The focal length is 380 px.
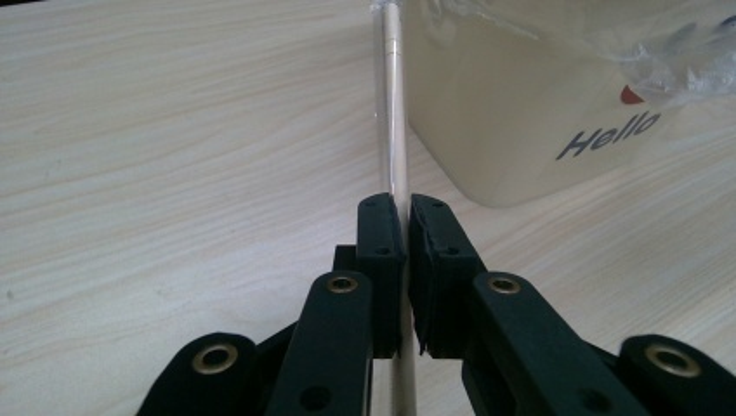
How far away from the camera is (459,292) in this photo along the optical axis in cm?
7.8

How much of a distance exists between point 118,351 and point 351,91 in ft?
0.717

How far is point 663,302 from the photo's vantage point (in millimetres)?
203

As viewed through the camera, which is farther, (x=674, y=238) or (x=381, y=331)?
(x=674, y=238)

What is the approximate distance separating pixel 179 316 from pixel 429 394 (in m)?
0.124

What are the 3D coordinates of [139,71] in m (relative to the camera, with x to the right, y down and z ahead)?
(-0.174, -0.104, 0.284)

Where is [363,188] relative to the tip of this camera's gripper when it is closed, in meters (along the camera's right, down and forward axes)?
(-0.012, -0.020, 0.121)

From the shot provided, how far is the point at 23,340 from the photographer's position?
0.171 m

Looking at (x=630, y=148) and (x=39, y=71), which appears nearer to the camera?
(x=630, y=148)

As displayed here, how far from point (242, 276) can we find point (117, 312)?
6.0 cm

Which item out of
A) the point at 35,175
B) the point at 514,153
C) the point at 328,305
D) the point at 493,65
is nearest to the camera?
the point at 328,305

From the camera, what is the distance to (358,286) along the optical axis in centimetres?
7.2

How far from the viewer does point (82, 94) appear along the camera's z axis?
10.49 inches

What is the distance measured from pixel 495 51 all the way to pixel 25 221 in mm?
260

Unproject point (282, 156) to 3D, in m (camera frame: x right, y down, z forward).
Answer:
(-0.056, -0.033, 0.245)

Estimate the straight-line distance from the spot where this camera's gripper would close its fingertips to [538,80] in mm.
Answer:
98

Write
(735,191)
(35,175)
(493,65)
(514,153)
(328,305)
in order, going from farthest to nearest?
(735,191) → (35,175) → (514,153) → (493,65) → (328,305)

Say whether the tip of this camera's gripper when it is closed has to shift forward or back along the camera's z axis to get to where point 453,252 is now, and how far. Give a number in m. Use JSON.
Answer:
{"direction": "back", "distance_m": 0.033}

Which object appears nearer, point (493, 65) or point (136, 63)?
point (493, 65)

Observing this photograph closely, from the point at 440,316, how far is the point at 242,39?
1.032 ft

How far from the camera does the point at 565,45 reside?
0.138 metres

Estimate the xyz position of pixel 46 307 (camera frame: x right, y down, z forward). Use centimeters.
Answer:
(-15.5, 4.8, 18.0)

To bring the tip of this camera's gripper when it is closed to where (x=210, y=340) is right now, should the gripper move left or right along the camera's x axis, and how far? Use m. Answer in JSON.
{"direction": "left", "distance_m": 0.036}

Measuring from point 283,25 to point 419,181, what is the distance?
203 mm

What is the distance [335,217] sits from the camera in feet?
0.724

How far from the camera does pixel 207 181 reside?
229 millimetres

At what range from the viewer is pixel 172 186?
225 mm
